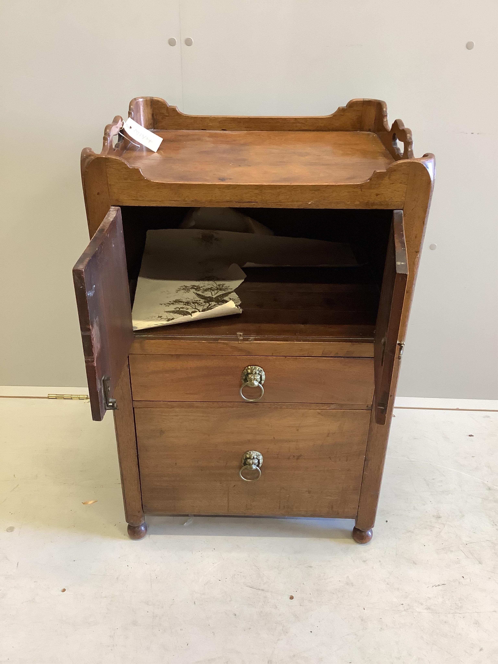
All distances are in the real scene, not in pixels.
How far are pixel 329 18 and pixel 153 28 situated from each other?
407mm

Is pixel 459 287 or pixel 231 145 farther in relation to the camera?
pixel 459 287

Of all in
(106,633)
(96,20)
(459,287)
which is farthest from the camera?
(459,287)

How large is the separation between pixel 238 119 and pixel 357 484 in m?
0.86

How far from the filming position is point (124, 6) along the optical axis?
1204mm

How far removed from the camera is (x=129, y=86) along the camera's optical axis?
1.27 metres

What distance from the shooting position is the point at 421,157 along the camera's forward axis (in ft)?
2.84

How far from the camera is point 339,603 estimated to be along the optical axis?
109cm

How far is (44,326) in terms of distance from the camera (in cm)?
160

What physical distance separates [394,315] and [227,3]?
87 centimetres

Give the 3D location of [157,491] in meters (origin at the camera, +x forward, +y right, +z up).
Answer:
(1.17, -0.20, -0.36)

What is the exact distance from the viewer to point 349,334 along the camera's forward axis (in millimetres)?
1004

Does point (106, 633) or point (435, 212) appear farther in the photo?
point (435, 212)

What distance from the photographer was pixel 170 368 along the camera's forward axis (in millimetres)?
1032

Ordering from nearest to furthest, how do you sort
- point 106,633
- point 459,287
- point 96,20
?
point 106,633
point 96,20
point 459,287

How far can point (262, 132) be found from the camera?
3.96ft

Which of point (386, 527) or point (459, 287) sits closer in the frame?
point (386, 527)

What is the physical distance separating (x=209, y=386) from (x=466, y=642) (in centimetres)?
70

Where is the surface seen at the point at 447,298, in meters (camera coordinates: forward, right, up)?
(1.52, 0.57, 0.10)

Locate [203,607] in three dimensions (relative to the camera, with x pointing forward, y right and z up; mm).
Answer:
(1076, -92, -561)

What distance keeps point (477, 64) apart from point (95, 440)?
4.54 ft

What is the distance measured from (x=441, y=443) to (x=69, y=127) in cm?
132

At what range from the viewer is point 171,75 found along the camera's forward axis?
1.26m
